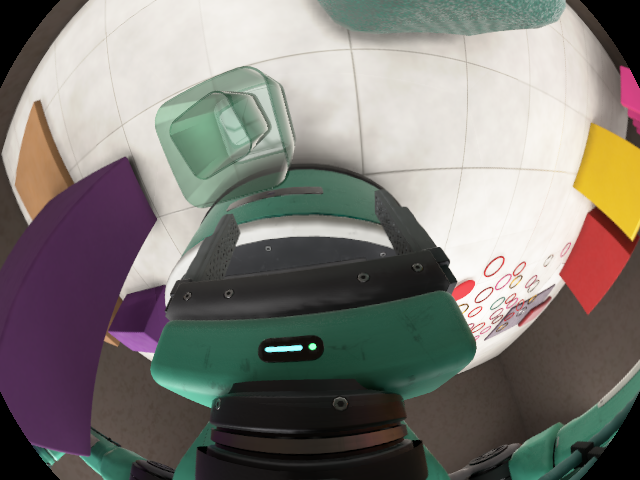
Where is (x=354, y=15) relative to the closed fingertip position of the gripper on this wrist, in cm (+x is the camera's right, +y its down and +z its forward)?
(5.9, -28.1, 0.7)

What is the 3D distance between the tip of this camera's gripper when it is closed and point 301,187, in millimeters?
137

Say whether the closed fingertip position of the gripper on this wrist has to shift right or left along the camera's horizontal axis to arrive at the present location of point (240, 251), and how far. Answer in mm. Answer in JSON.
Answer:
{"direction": "left", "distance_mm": 78}

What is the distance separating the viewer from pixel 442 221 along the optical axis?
0.558 m

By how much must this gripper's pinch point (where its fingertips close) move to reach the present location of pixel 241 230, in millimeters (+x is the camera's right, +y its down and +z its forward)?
(-72, 12, 57)

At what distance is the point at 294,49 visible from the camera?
290 millimetres

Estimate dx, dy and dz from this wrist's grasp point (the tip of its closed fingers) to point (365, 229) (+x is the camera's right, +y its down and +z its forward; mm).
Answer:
(62, 10, 64)

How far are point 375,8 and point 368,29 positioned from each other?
9.0 centimetres

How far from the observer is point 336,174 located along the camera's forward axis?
0.354 metres

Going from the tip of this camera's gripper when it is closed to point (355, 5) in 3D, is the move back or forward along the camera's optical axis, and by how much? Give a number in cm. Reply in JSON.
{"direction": "back", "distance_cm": 2.0}

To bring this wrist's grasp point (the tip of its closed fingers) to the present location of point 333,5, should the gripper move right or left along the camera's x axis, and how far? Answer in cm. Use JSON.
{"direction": "right", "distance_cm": 3.1}

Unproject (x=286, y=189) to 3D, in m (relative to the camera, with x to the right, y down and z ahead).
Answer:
(-0.046, -0.070, 0.286)

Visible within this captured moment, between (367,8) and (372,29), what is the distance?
0.264ft

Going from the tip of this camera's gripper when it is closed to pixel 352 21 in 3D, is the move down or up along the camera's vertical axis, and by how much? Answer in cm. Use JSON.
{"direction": "up", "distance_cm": 29.5}

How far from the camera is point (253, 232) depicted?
0.219 metres

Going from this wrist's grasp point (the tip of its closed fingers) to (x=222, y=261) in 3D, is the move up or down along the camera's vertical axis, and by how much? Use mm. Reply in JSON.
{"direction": "down", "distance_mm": 36}

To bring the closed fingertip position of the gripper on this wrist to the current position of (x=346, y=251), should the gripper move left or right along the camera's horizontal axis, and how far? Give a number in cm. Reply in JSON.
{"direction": "right", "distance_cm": 4.3}

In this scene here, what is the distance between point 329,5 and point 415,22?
4.81 inches

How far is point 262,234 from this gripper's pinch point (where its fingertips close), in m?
0.077

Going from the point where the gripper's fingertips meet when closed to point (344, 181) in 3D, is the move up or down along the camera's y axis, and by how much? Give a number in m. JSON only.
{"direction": "up", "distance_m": 0.073}
